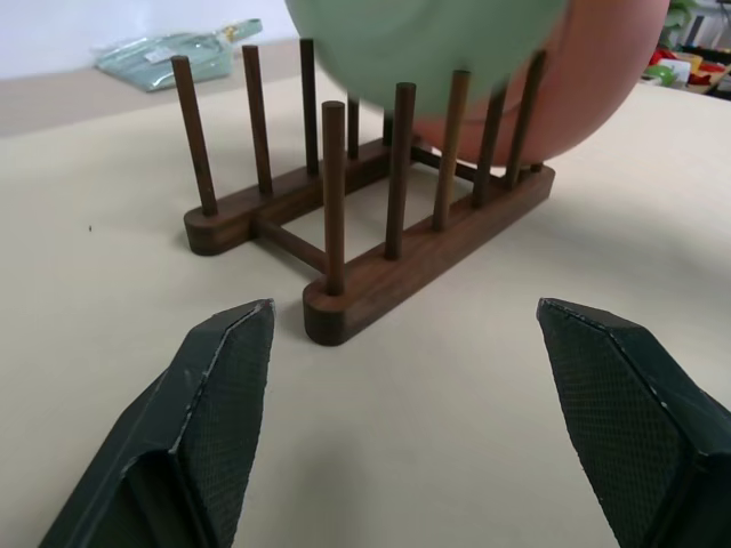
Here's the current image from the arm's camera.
depth reading for the rack @ (377, 268):
21 cm
depth at the point at (203, 30):
61 cm
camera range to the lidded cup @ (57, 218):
not in view
distance from the point at (197, 212) to the point at (270, 211):
4 cm
